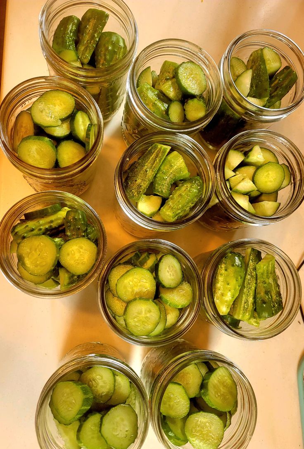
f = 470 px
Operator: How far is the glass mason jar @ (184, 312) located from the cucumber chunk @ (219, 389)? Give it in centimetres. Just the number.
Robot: 6.8
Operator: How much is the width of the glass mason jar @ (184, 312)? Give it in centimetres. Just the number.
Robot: 8.8
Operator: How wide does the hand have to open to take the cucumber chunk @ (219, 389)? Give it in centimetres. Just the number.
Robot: 3.5
